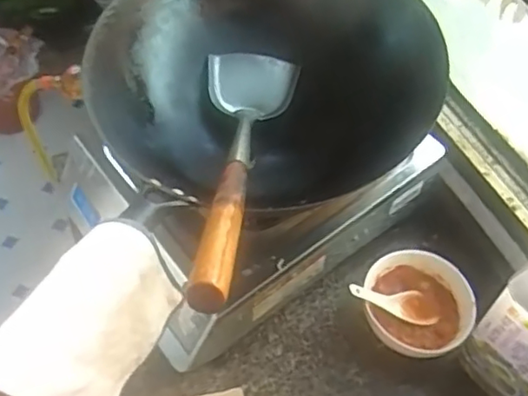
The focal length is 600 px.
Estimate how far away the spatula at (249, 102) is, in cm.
53.8
